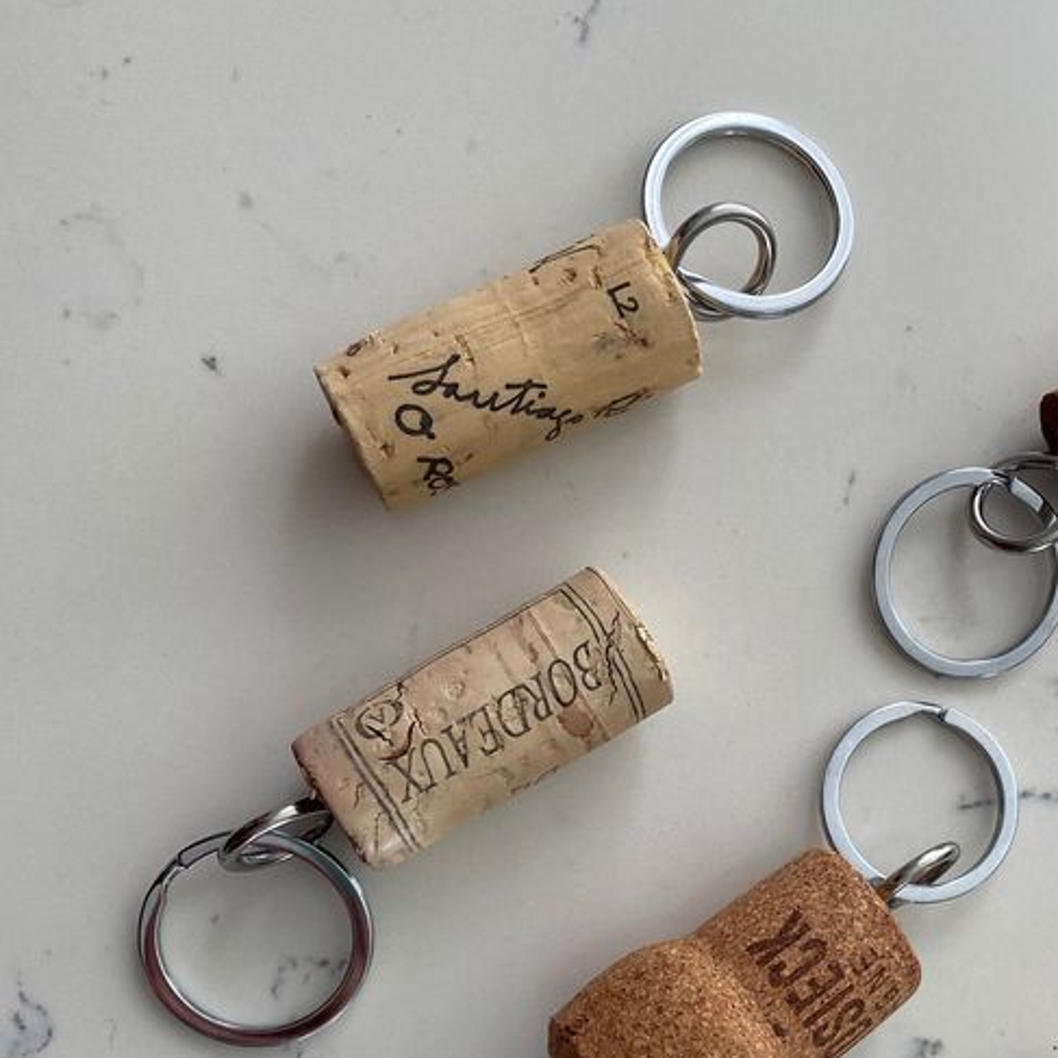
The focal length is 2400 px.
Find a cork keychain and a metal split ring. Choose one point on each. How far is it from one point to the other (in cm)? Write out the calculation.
Cork keychain: pixel (565, 333), depth ≈ 31.1 cm
Metal split ring: pixel (248, 859), depth ≈ 31.8 cm
Gap in the image plane ≈ 8.0 cm
Depth gap = 31.8 − 31.1 = 0.7 cm
Total distance = √(gap in the image plane² + depth gap²) = √(8.0² + 0.7²) = 8.0 cm
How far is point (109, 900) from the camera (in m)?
0.321
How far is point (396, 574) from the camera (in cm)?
32.5
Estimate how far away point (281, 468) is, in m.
0.322
